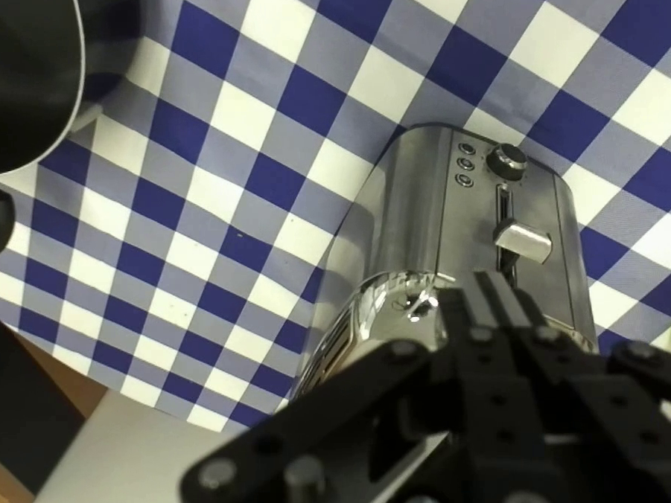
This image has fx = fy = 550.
Which is at a greater distance from the camera, the spot at [284, 306] or the spot at [107, 376]?

spot at [107, 376]

Camera distance of the spot at [509, 14]? (in inches)

13.8

Of the spot at [98, 370] and the spot at [132, 494], which one is farther from the camera?

spot at [132, 494]

